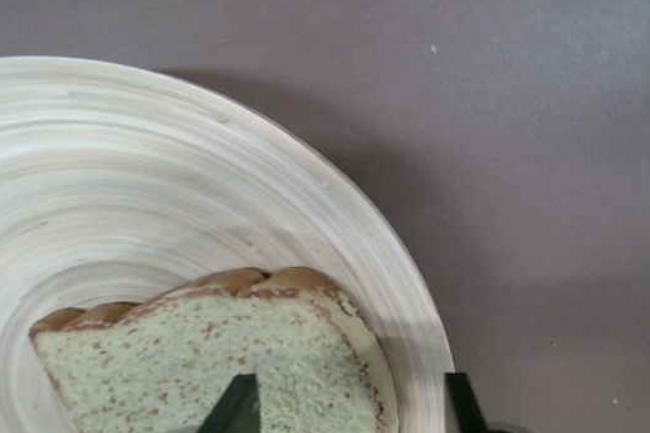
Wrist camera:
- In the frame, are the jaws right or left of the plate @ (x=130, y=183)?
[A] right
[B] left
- A
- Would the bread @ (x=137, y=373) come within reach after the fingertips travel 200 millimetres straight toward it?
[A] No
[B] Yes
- B
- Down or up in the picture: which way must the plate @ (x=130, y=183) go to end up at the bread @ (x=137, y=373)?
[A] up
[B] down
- B
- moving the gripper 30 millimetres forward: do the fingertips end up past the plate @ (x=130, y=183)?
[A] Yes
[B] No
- B
